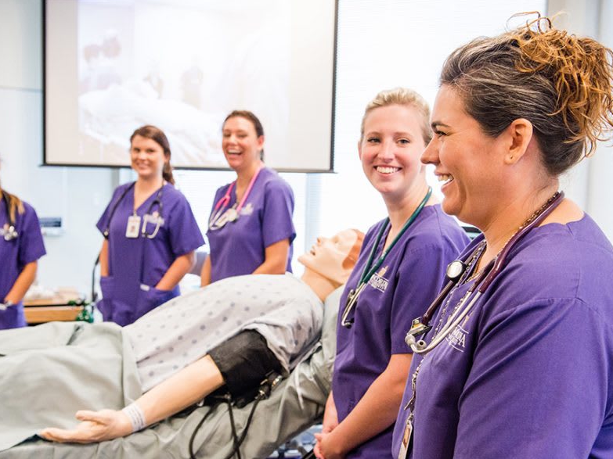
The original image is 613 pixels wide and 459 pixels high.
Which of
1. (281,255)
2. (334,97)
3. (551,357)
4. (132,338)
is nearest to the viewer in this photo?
(551,357)

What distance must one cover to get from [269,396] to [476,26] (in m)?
3.26

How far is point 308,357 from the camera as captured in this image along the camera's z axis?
196cm

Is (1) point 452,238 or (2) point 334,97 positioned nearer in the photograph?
(1) point 452,238

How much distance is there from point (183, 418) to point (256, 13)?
316 centimetres

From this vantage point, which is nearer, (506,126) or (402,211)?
(506,126)

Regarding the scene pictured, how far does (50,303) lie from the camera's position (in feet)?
11.4

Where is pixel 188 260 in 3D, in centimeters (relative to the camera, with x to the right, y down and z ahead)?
(-59, 16, 316)

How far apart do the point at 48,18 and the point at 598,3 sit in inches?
142

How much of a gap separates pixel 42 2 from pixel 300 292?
3.50m

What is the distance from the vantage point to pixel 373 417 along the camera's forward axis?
54.3 inches

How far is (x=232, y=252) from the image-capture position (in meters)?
2.85

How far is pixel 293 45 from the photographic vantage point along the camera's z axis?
4184 millimetres

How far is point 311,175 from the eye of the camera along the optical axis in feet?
15.7

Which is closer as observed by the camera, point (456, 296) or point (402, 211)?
point (456, 296)

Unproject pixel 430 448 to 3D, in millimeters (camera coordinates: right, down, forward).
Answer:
(167, 297, 858)

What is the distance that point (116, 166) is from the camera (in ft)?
14.6

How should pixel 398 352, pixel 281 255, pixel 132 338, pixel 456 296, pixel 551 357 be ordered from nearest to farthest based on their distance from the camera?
pixel 551 357 → pixel 456 296 → pixel 398 352 → pixel 132 338 → pixel 281 255

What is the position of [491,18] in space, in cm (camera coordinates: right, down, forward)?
(120, -138, 420)

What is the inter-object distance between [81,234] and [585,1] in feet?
12.8

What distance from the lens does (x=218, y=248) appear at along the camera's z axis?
2.94 m

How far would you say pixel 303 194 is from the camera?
478cm

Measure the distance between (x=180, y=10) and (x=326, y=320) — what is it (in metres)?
3.14
